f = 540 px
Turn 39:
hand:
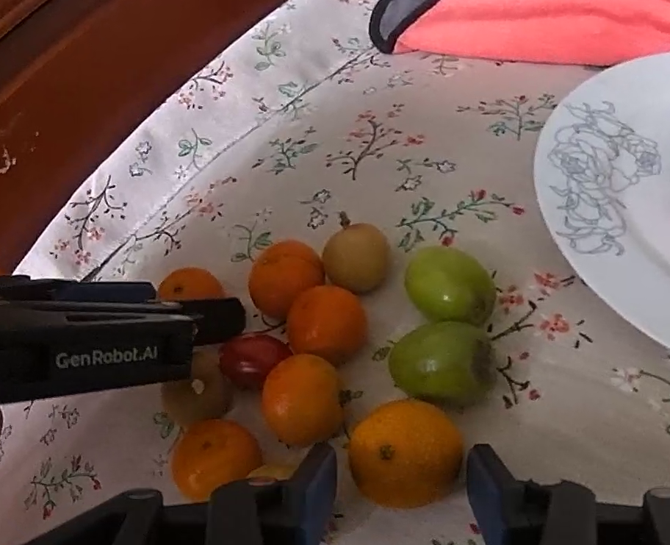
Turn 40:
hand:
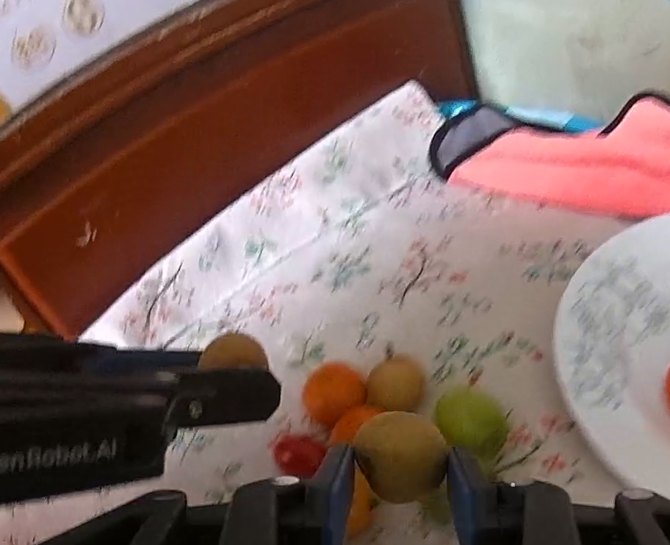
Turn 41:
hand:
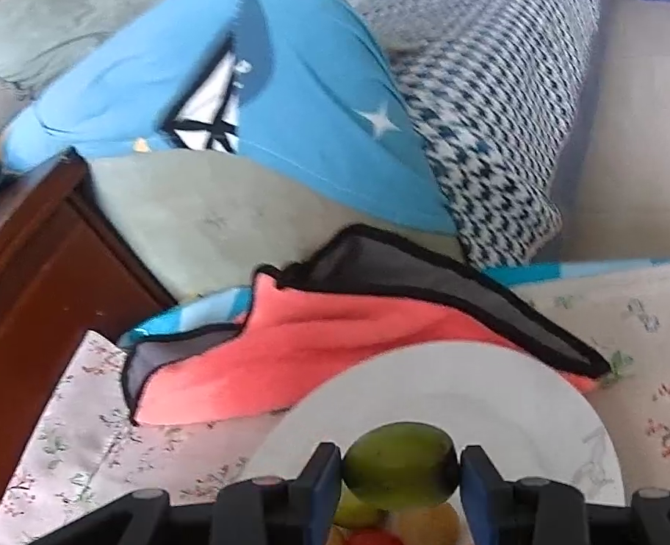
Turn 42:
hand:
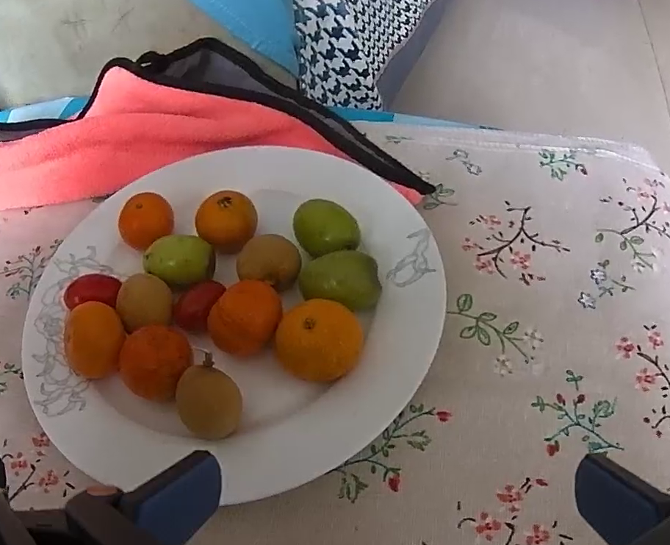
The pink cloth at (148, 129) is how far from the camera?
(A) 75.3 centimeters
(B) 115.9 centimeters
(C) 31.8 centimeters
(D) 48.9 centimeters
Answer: (C) 31.8 centimeters
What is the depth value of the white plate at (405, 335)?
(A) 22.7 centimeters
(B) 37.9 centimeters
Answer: (A) 22.7 centimeters
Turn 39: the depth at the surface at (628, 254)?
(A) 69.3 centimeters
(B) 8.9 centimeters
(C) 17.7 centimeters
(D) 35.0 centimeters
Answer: (C) 17.7 centimeters
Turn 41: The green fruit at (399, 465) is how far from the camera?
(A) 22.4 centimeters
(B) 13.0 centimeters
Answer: (B) 13.0 centimeters
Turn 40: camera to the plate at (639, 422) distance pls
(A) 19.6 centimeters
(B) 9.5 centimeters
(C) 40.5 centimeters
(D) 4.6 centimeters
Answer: (A) 19.6 centimeters
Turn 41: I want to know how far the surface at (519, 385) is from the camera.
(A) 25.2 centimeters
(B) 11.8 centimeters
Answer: (A) 25.2 centimeters
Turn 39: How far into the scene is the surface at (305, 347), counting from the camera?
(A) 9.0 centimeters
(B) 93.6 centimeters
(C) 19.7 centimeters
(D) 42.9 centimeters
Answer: (C) 19.7 centimeters
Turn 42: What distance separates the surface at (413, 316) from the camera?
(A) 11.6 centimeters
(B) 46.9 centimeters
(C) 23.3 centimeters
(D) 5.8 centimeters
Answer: (C) 23.3 centimeters
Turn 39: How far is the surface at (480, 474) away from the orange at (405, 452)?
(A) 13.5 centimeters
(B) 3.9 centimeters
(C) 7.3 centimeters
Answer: (B) 3.9 centimeters
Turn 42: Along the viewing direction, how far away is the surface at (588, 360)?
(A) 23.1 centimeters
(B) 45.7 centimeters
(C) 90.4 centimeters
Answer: (A) 23.1 centimeters
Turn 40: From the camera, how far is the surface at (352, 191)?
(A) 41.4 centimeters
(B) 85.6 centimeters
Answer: (A) 41.4 centimeters
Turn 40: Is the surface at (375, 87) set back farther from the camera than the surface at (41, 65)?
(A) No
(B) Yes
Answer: (B) Yes
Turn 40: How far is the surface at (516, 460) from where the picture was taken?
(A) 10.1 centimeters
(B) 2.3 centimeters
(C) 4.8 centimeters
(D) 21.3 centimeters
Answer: (D) 21.3 centimeters
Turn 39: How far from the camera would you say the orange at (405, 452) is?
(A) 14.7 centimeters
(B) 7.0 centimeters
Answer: (A) 14.7 centimeters
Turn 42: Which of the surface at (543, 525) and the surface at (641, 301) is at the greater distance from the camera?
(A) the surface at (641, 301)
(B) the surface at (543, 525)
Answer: (A) the surface at (641, 301)
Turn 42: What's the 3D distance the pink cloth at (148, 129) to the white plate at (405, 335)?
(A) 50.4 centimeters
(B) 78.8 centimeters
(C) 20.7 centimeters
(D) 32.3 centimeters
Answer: (C) 20.7 centimeters
